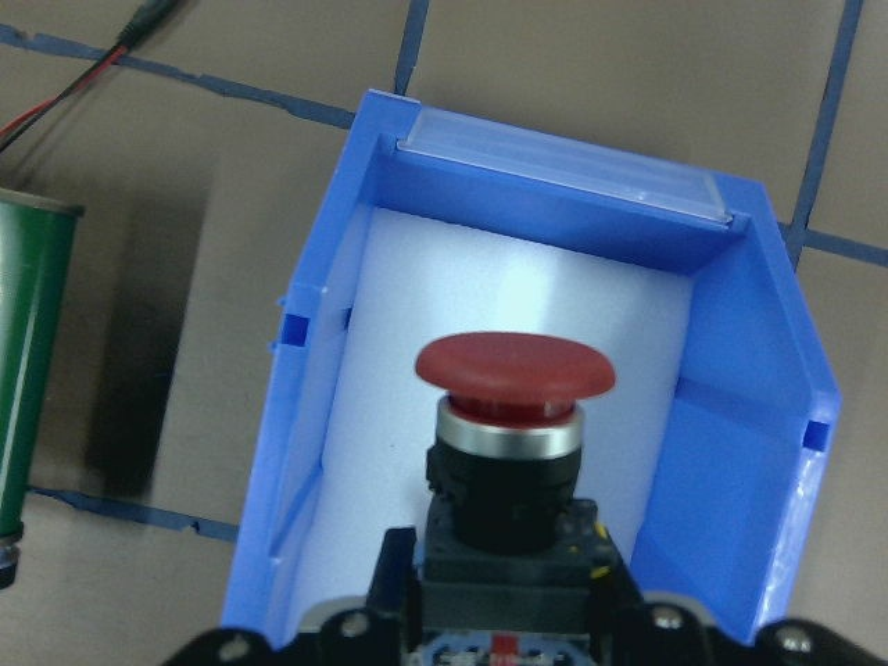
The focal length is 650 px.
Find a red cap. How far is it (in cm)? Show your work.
Pixel: (519, 380)
Edges: (418, 374), (614, 385)
Size in the image = √((614 − 418)² + (385 − 374)²) = 196 px
Real size ≈ 4.2 cm
Depth = focal length × real size ÷ size in the image = 650 × 4.2 ÷ 196 = 13.9 cm
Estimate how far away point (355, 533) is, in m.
0.336
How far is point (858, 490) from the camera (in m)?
0.380
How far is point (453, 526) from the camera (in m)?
0.134
